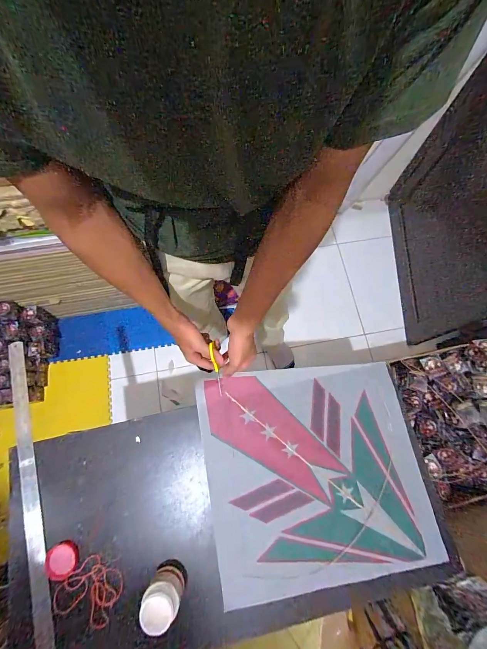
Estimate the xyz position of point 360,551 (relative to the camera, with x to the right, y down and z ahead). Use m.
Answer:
(0.217, 0.421, 0.545)

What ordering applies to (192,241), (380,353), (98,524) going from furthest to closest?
(380,353) > (98,524) > (192,241)

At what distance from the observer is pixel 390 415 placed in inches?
24.06

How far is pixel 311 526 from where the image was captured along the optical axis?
0.562 metres

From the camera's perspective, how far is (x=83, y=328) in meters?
1.335

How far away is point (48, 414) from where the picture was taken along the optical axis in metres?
1.212

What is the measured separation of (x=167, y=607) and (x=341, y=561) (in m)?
0.313

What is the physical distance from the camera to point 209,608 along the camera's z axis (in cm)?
50.6

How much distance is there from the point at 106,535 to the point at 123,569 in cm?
6.4

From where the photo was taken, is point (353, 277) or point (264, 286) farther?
point (353, 277)

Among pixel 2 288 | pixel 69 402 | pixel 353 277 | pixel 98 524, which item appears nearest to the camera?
pixel 98 524

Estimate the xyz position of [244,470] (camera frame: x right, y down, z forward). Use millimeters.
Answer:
(2, 290, 583)

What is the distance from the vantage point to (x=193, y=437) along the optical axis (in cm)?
59.4

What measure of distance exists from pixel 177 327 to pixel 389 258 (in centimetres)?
140.6

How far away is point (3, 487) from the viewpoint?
125.1cm

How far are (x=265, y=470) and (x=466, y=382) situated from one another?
72.1cm

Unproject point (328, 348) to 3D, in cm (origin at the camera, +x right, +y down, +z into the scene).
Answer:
(43.8, 12.2, 151.9)

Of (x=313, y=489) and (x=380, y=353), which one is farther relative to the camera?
(x=380, y=353)

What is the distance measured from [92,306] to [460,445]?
1436 millimetres

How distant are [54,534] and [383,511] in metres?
0.615

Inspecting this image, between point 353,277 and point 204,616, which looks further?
point 353,277

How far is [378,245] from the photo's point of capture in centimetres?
161.2

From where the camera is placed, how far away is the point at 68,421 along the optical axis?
1.235 meters
